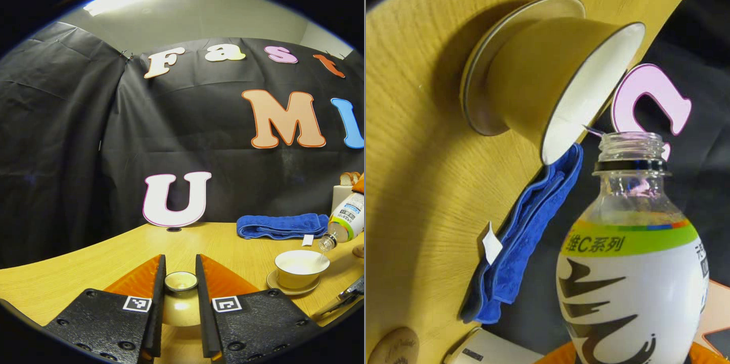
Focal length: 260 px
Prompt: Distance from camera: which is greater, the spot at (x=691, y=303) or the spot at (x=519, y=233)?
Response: The spot at (x=519, y=233).

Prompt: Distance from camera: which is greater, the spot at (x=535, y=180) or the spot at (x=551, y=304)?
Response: The spot at (x=551, y=304).

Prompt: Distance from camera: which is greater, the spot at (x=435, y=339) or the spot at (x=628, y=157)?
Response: The spot at (x=435, y=339).

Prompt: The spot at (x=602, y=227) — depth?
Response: 8.9 cm.

